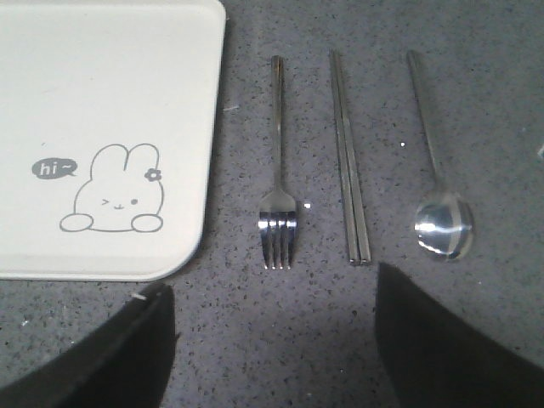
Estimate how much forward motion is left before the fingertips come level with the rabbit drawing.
~6.6 inches
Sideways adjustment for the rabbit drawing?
4.2 inches left
